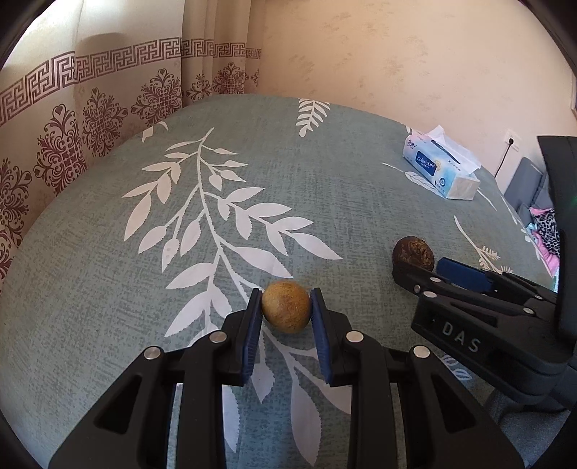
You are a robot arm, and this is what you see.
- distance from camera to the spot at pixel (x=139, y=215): 16.5 centimetres
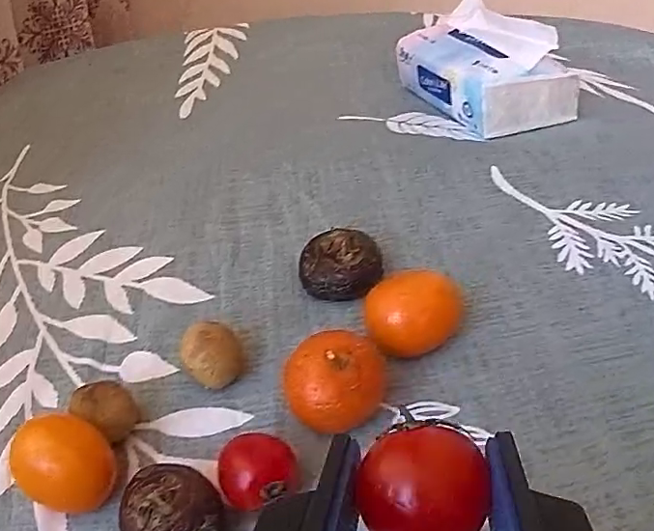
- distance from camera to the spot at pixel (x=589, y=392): 22.6 centimetres
